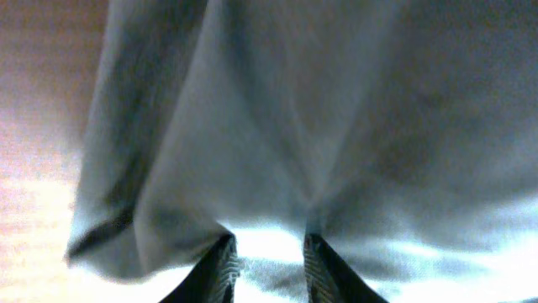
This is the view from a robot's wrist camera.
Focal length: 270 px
1. What lateral offset separates the grey cloth located at (328, 118) from the gripper's fingertips (cm)?
right: 1.9cm
2. In the direction the gripper is pointing, how far off is the grey cloth located at (328, 118) (cm)?
1.0cm
